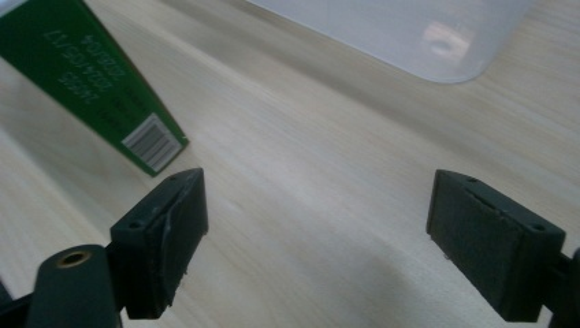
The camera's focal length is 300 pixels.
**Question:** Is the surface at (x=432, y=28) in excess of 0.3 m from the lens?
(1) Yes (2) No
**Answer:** (2)

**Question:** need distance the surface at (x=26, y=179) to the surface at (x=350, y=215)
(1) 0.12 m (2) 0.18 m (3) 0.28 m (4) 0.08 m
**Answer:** (2)

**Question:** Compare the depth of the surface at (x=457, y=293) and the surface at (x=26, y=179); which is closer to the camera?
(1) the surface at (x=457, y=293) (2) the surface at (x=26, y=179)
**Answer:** (1)

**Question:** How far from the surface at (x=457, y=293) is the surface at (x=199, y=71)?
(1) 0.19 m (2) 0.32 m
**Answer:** (1)

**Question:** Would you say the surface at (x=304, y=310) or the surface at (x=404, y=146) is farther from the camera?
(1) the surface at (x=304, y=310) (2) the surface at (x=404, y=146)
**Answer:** (2)

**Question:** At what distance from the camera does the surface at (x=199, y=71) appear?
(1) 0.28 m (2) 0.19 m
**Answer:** (2)

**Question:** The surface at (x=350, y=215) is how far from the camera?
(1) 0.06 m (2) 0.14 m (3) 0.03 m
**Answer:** (2)

